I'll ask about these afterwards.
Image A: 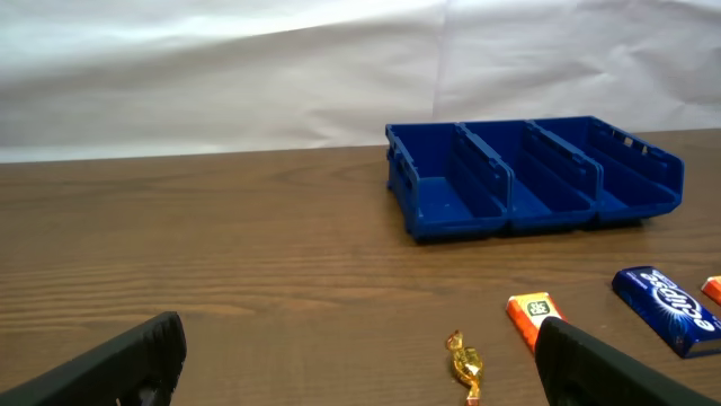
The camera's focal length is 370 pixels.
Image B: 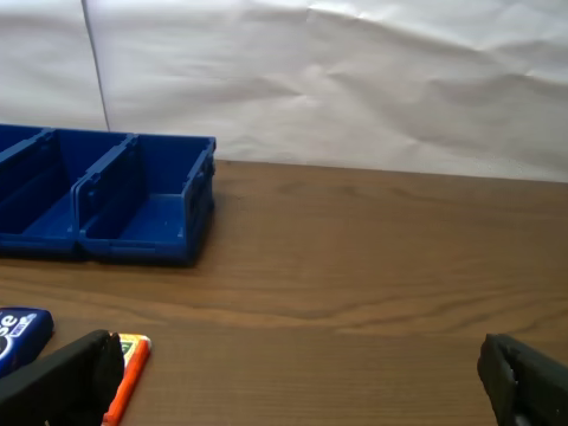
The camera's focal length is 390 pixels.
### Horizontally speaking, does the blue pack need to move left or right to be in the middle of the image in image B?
Right

